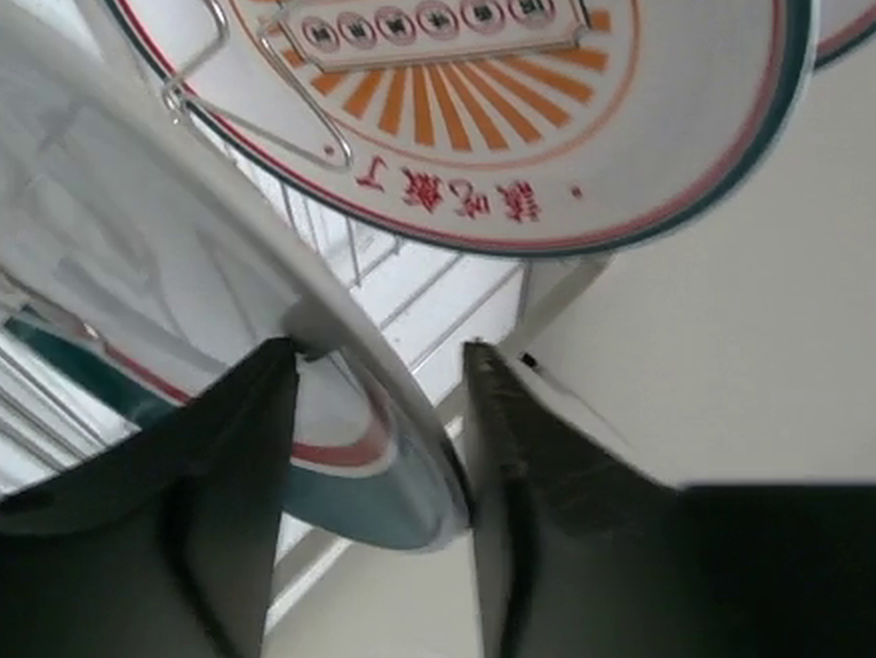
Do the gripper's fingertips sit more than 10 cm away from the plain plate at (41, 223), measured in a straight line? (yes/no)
No
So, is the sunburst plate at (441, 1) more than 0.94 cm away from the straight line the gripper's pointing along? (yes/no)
Yes
